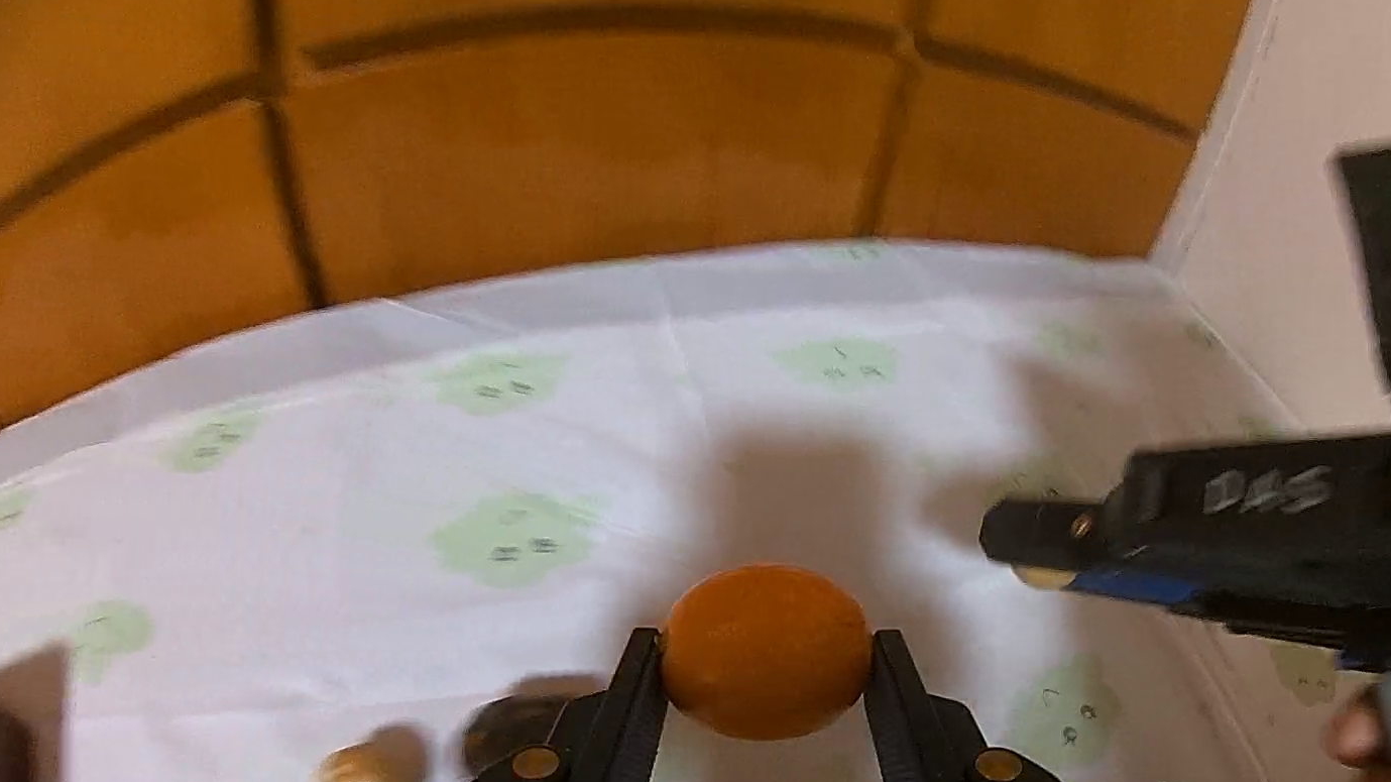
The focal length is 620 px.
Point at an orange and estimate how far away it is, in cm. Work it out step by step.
Pixel: (766, 650)
Opposite edges: (663, 651), (870, 651)
Size in pixels = 870 - 663 = 207 px
Actual size ~ 3.7 cm
Depth = focal length * actual size / size in pixels = 620 * 3.7 / 207 = 11.1 cm
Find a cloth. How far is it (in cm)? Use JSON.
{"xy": [301, 536], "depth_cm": 20.5}
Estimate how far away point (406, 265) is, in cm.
32.0
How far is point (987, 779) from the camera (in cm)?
7.0
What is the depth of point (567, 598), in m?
0.22
